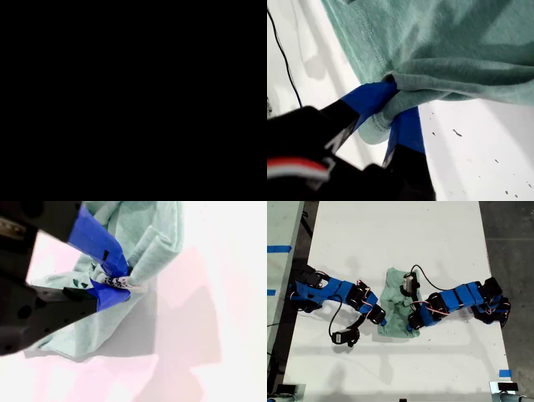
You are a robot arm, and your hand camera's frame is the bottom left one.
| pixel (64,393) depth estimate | 8.2 in |
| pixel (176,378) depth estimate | 6.7 in |
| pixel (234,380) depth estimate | 5.8 in |
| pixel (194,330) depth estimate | 6.9 in |
